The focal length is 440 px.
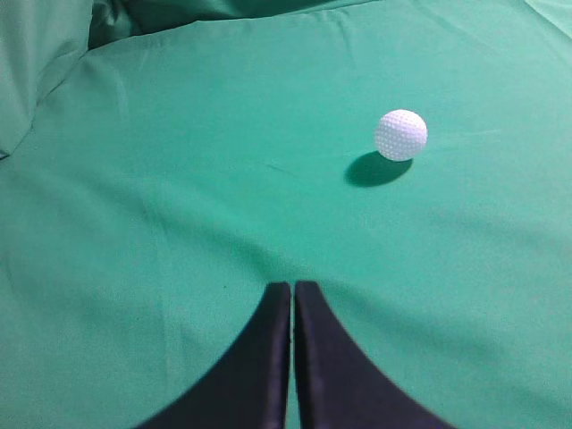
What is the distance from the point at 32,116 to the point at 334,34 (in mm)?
336

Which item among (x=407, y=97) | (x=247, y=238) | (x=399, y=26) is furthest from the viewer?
(x=399, y=26)

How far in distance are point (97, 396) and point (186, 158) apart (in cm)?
19.9

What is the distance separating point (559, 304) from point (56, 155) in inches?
16.15

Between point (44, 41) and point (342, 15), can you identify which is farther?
point (342, 15)

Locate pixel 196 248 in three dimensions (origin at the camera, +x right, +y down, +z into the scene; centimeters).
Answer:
(-6.3, 3.4, 30.9)

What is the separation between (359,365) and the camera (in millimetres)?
77

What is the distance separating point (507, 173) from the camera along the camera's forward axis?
0.328 m

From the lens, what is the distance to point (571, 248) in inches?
10.92

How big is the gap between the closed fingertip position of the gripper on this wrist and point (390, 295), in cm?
16.1

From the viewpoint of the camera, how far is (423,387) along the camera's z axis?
231 mm

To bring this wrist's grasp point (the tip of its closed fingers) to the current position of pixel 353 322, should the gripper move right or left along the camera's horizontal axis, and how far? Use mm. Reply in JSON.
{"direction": "right", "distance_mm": 37}

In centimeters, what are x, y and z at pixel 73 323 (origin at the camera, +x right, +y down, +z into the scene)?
(-13.4, 7.8, 28.0)

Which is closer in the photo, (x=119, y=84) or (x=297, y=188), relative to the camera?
(x=297, y=188)

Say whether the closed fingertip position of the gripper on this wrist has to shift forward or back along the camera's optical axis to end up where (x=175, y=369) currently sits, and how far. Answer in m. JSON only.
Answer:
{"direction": "forward", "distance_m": 0.131}

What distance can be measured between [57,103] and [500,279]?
0.456 meters

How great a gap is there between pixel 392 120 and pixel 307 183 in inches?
3.15

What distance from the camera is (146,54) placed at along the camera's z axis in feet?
1.769

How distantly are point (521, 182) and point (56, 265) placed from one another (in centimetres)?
33.7

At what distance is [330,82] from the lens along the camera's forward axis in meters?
0.445

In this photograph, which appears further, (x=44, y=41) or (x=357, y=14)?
(x=357, y=14)

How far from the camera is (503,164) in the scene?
0.336m

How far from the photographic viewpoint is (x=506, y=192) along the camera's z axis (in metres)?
0.315

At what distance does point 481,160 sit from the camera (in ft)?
1.119

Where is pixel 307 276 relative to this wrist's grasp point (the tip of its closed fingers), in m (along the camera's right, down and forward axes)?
(0.011, 0.016, 0.153)

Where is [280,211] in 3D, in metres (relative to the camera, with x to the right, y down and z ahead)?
(-0.004, 0.009, 0.326)

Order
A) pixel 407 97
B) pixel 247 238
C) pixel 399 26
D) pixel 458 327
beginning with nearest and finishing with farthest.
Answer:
pixel 458 327 < pixel 247 238 < pixel 407 97 < pixel 399 26
